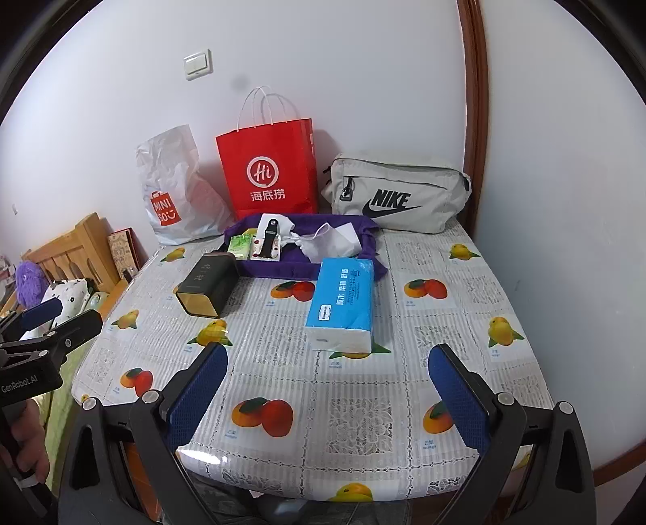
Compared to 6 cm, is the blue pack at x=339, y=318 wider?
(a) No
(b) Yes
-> b
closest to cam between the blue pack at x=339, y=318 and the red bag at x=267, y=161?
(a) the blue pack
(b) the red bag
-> a
